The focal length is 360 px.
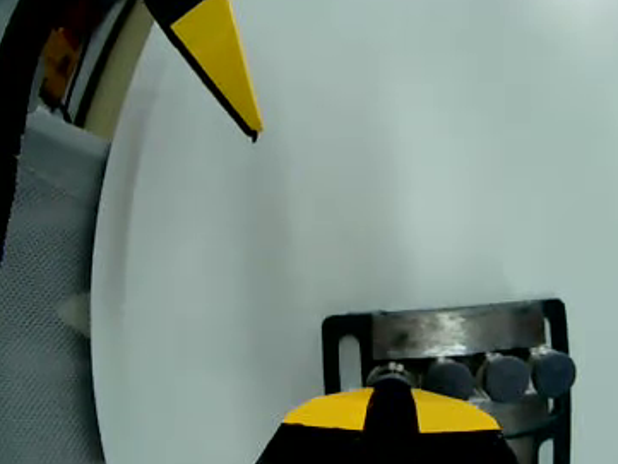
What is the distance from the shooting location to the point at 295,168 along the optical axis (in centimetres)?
23.0

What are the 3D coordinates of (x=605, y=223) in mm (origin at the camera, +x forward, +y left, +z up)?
(173, -183, 4)

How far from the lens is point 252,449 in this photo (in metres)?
0.191

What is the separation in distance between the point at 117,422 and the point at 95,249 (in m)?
0.130

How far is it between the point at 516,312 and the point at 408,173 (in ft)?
0.351

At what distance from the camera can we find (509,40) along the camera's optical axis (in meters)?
0.222

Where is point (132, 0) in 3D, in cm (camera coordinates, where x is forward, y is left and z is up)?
(152.4, 103.5, 120.7)

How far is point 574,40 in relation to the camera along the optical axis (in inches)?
8.27

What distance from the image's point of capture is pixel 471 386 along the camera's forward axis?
0.118 meters

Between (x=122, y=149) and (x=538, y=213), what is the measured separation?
0.313 meters

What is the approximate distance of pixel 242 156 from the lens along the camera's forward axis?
241 millimetres

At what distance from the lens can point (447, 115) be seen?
0.709 feet

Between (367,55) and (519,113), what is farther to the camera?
(367,55)

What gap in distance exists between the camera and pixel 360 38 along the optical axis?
249 mm

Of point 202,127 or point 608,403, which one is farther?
point 202,127

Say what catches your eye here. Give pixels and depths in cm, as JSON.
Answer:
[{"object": "vise", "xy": [444, 331], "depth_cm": 14.4}]

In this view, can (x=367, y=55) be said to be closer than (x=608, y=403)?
No

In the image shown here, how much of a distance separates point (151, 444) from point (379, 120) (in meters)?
0.270
